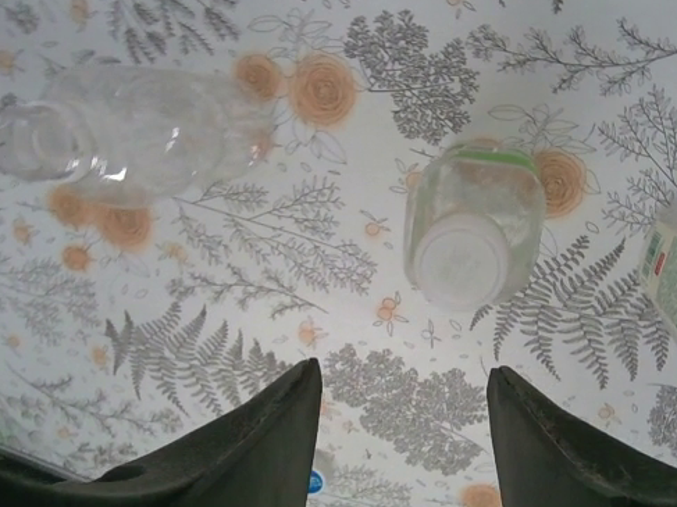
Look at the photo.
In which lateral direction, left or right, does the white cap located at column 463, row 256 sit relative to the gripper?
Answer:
right
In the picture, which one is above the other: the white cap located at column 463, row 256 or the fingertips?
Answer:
the white cap located at column 463, row 256
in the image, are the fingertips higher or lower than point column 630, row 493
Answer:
higher
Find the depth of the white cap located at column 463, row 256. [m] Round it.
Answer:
0.18
